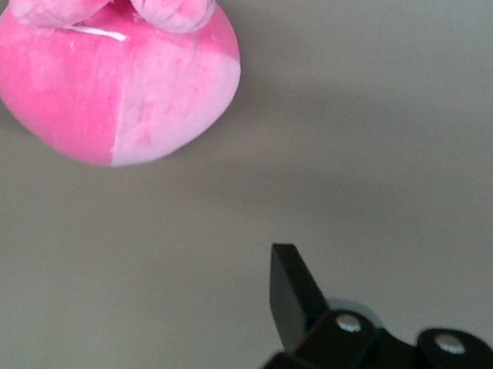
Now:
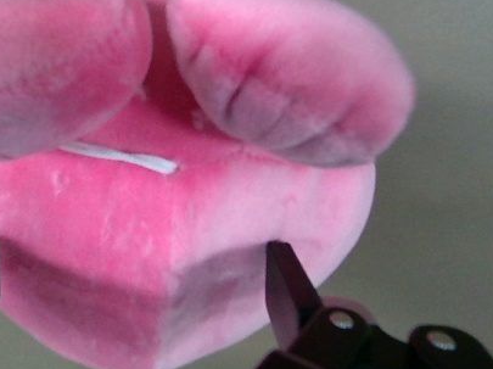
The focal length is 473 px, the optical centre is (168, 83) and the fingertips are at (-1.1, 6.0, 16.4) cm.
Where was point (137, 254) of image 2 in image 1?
[108, 77]
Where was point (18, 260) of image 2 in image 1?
[50, 90]
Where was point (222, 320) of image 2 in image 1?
[148, 125]
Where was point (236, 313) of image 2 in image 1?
[155, 123]
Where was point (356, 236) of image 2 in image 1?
[226, 97]
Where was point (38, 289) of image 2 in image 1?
[61, 105]
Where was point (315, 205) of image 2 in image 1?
[194, 67]
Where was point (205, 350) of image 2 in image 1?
[140, 141]
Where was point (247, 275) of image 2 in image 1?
[160, 101]
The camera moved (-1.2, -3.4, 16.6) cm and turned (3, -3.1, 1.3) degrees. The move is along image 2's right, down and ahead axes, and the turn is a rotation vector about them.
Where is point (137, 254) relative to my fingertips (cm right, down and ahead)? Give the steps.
In image 1: (108, 77)
Lens distortion: small
Corrected for the turn = (108, 77) rotated by (-3, 3.1, -1.3) degrees = (134, 103)
Parallax in y = 103 - 254 = -151 px
Pixels from centre = 103 - 83 = 20 px
Depth = (focal length * move down - pixels from centre * move ahead) / parallax = (473 * (-3.4) - 20 * 16.6) / (-151) = (-1608.2 - 332) / (-151) = -1940.2 / (-151) = 12.8 cm
Right of the camera = (x - centre x) * depth / focal length = (137 - 168) * 12.8 / 473 = -0.8 cm
Down from the camera = (y - centre y) * depth / focal length = (254 - 83) * 12.8 / 473 = 4.6 cm
Offset = (right, down, depth) - fingertips = (-0.8, 4.6, 12.8) - (-1.1, 6.0, 16.4) = (0.3, -1.4, -3.6) cm
Would closing now pinch that exact spot? maybe
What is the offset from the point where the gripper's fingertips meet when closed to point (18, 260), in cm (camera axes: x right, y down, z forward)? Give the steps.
In image 1: (50, 90)
Lens distortion: small
Corrected for the turn = (50, 90) rotated by (-3, 3.1, -1.3) degrees = (77, 117)
Parallax in y = 117 - 260 = -143 px
Pixels from centre = 117 - 83 = 34 px
Depth = (focal length * move down - pixels from centre * move ahead) / parallax = (473 * (-3.4) - 34 * 16.6) / (-143) = (-1608.2 - 564.4) / (-143) = -2172.6 / (-143) = 15.2 cm
Right of the camera = (x - centre x) * depth / focal length = (18 - 168) * 15.2 / 473 = -4.8 cm
Down from the camera = (y - centre y) * depth / focal length = (260 - 83) * 15.2 / 473 = 5.7 cm
Offset = (right, down, depth) - fingertips = (-4.8, 5.7, 15.2) - (-1.1, 6.0, 16.4) = (-3.7, -0.3, -1.2) cm
Would closing now pinch that exact spot? maybe
